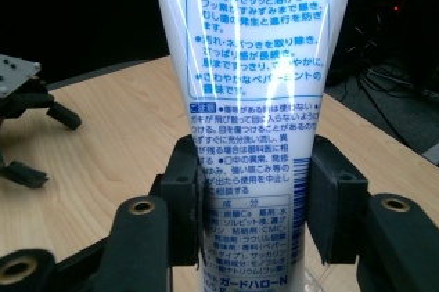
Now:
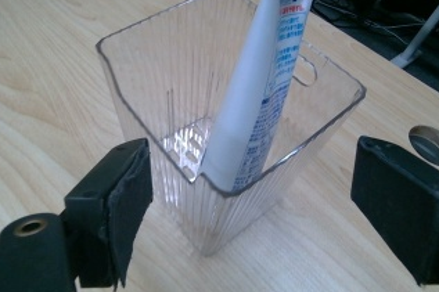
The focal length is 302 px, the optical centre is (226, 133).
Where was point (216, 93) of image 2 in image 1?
hidden
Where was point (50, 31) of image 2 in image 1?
[152, 153]
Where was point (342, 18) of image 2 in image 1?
[397, 88]
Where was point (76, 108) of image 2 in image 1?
hidden
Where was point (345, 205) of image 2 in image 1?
out of view
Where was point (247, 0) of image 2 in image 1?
hidden
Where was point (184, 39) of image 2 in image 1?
hidden
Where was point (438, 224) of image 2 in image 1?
on the gripper
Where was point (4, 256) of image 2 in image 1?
on the gripper
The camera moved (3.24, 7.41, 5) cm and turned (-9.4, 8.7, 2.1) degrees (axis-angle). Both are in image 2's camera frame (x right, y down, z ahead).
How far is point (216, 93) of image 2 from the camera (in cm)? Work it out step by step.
Match in image 1: hidden, so can't triangulate
Depth by eye ≈ 25.5 cm
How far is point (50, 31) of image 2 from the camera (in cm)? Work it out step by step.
Match in image 1: (152, 153)
Lens distortion: small
With the camera's turn undone = (152, 153) rotated by (9.4, -8.7, -2.1) degrees = (101, 107)
Parallax in y = 107 − 31 = 76 px
Pixels from centre = 107 − 133 = -26 px
Depth = (focal length × move down − pixels from centre × move ahead) / parallax = (302 × 7.41 − (-26) × 5) / 76 = (2237.82 − (-130)) / 76 = 2367.82 / 76 = 31.2 cm
